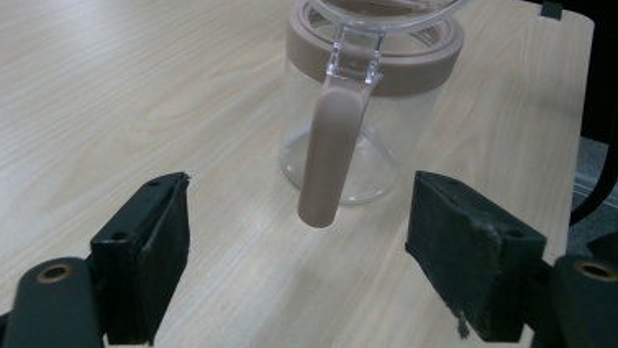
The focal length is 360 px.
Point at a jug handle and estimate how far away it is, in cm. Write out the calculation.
Position in the image: (345, 94)
Edge pixels: (310, 139), (352, 153)
Apparent size = √((352 - 310)² + (153 - 139)²) = 44 px
True size ≈ 1.7 cm
Distance = focal length × true size / apparent size = 360 × 1.7 / 44 = 13.9 cm
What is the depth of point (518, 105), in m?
0.283
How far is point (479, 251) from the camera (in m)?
0.072
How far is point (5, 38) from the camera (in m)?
0.328
